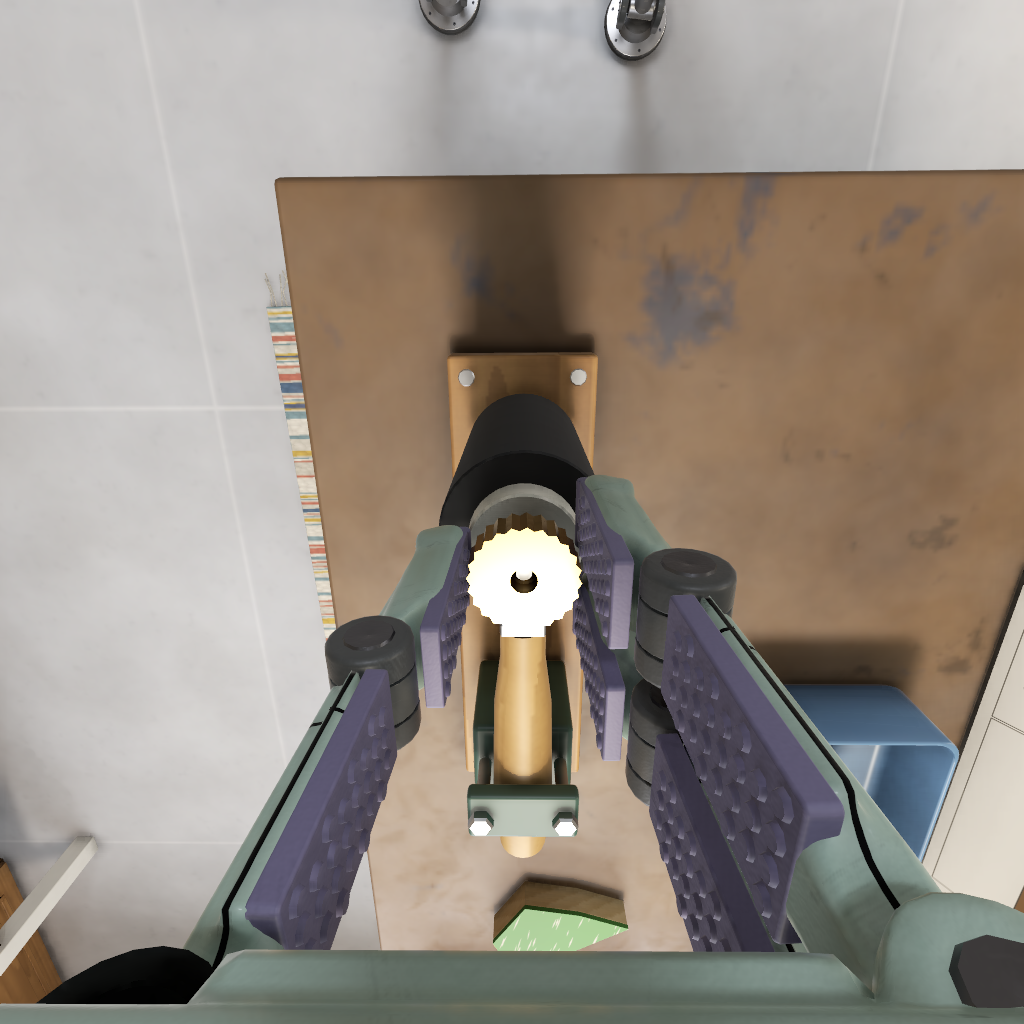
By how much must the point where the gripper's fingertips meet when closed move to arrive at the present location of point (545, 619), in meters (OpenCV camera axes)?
(0.006, 0.008, 0.009)

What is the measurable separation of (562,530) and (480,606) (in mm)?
28

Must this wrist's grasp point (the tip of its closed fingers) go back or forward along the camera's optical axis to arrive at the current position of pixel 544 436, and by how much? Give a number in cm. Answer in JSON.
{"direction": "forward", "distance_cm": 4.1}

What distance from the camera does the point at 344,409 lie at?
27.9 centimetres

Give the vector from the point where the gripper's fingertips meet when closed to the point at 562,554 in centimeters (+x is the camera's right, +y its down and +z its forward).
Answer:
(0.9, -0.8, 0.2)

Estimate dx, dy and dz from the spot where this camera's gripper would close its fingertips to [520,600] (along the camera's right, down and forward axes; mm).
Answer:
(-1, 3, 7)

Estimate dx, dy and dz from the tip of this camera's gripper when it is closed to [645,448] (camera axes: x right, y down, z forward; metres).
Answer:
(0.065, -0.051, 0.154)

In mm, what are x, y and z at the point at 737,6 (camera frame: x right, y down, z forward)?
(359, -804, 884)

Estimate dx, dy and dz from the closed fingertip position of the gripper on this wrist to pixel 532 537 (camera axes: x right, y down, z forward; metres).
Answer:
(0.002, -0.012, 0.001)

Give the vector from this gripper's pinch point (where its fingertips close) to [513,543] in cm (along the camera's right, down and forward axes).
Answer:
(-0.2, -1.1, 0.1)

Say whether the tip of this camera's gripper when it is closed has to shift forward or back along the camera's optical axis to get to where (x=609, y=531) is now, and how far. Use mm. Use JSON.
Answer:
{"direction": "back", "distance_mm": 24}

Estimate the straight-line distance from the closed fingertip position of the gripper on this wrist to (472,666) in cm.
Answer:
20.1

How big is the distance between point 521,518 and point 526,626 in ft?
0.089

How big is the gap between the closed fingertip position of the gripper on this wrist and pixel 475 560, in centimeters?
1.4

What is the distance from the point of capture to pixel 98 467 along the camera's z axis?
46.21 inches

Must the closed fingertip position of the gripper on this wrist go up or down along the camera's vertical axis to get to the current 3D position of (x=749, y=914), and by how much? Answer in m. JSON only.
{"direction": "down", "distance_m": 0.028}

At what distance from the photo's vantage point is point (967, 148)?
948 mm

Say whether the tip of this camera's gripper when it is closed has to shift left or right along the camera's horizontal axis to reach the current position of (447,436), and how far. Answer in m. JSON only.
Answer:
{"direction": "left", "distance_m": 0.036}

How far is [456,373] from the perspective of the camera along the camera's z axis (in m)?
0.258

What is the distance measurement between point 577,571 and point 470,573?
26 millimetres
